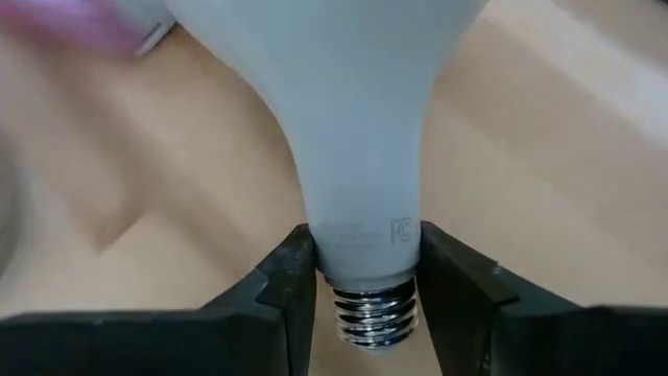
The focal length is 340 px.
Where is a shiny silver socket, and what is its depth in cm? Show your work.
Location: (377, 314)
Opposite edges: (337, 321), (416, 312)
Apparent size = √((416 − 337)² + (321 − 312)²) = 80 px
Actual size ≈ 2.3 cm
Distance = focal length × actual size ÷ apparent size = 340 × 2.3 ÷ 80 = 9.8 cm
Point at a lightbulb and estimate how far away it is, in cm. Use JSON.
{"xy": [339, 59], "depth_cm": 7.5}
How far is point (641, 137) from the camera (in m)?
0.117
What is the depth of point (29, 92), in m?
0.130
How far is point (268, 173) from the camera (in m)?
0.119
